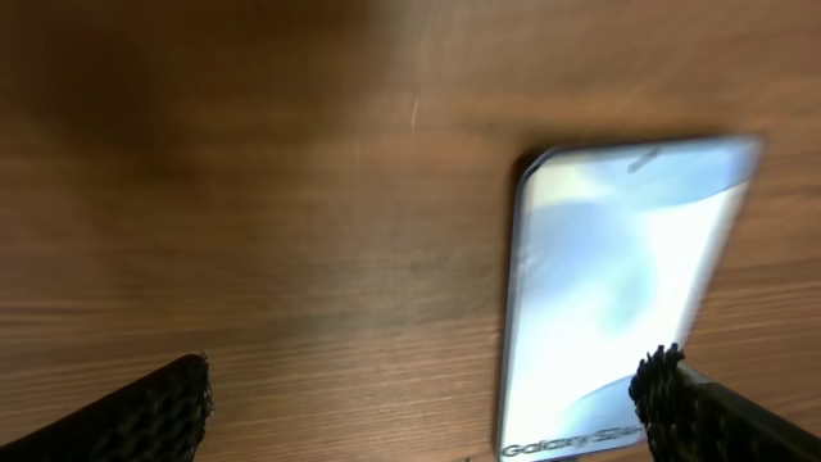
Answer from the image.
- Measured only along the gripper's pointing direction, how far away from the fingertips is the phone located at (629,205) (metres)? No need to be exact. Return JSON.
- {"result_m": 0.06}
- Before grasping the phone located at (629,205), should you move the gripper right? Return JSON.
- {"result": true}
